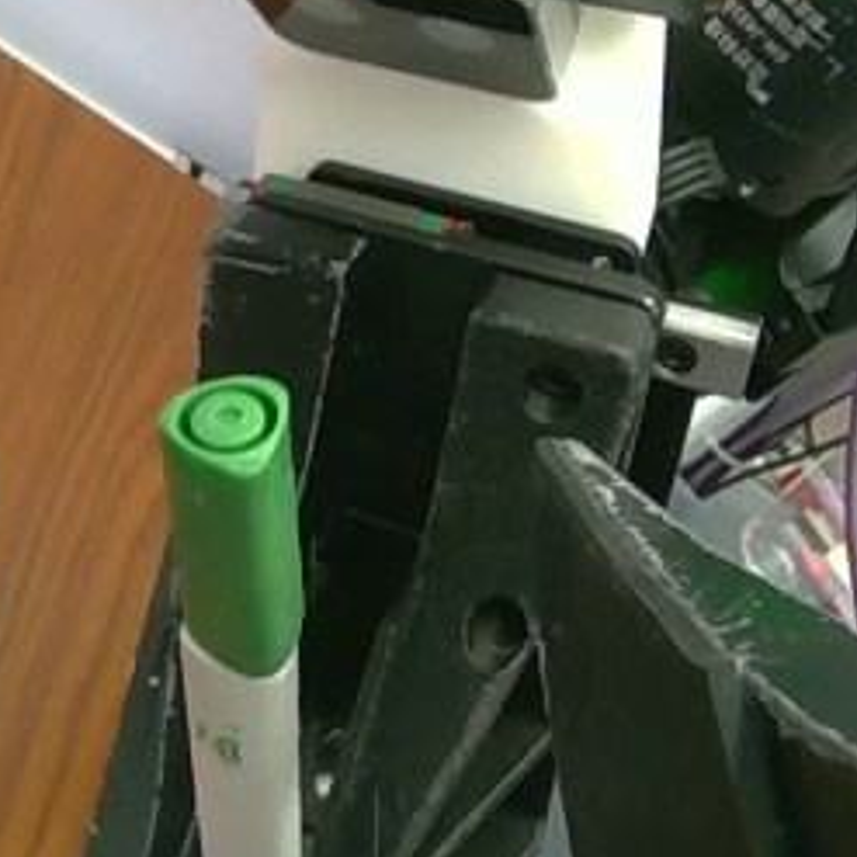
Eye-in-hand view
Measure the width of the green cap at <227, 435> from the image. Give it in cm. The width of the green cap at <227, 435> is 1.2 cm.
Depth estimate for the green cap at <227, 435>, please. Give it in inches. The camera sees the green cap at <227, 435> at a depth of 4.9 in.
